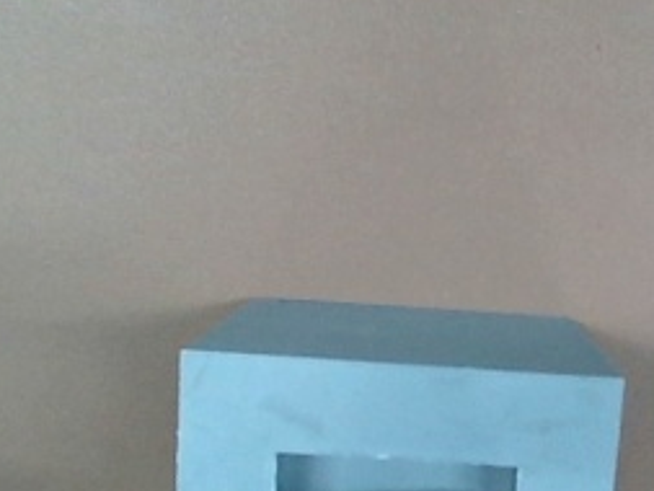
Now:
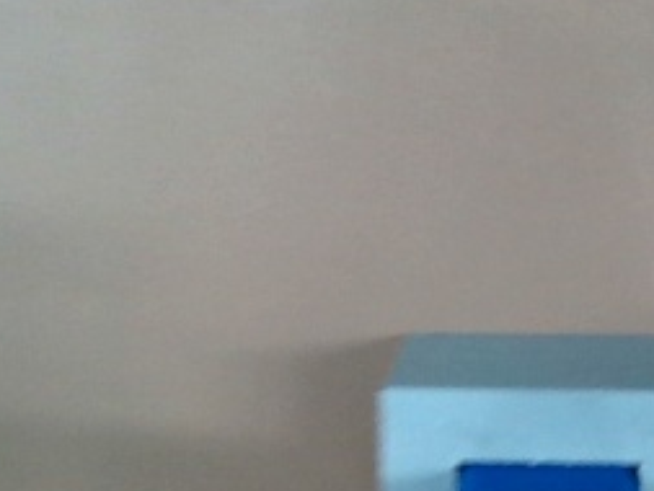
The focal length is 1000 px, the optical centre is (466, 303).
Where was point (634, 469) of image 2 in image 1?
[509, 473]
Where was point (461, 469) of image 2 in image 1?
[281, 464]
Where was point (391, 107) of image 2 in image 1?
[214, 26]
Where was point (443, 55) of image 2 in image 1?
out of view
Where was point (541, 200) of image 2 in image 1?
[402, 142]
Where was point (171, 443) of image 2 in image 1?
out of view
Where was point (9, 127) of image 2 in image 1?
out of view
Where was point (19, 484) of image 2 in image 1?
out of view
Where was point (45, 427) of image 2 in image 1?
out of view
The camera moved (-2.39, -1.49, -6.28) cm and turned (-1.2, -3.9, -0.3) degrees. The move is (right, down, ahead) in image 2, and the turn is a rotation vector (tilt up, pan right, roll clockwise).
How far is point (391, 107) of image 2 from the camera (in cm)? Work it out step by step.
Same point in image 1: (214, 26)
Lens distortion: small
With the camera's turn undone = (214, 26) rotated by (1.2, 3.9, 0.3) degrees = (285, 6)
Shift in x = 285 - 391 = -106 px
Pixels from centre = 285 - 466 = -181 px
Depth = (focal length × move right - pixels from centre × move ahead) / shift = (1000 × (-2.39) - (-181) × (-6.28)) / (-106) = (-2390 - 1136.68) / (-106) = -3526.68 / (-106) = 33.3 cm
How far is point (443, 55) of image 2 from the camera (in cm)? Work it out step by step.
Same point in image 1: out of view, so can't triangulate
Depth ≈ 32.9 cm
